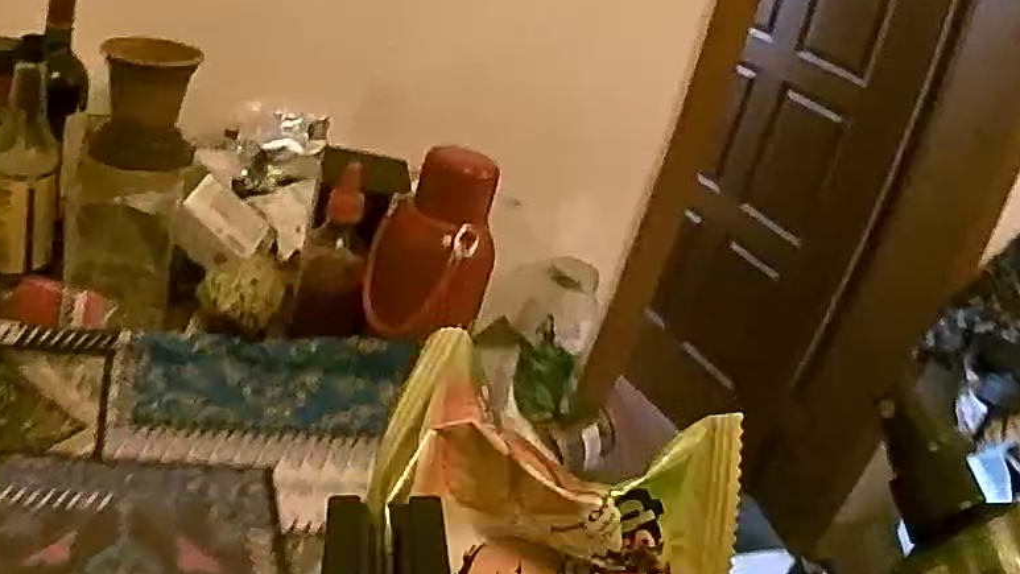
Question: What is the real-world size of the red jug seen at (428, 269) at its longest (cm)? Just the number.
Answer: 15.9

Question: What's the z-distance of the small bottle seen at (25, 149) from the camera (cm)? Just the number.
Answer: 63.3

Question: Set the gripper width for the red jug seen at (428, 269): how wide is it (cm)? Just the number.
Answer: 9.8

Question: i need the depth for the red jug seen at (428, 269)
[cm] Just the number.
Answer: 64.6

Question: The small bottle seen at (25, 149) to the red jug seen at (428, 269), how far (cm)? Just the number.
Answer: 35.6

